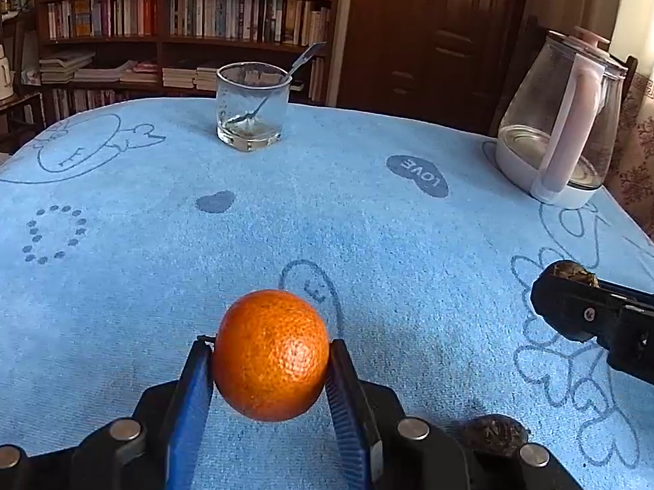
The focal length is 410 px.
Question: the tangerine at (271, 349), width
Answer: 0.03 meters.

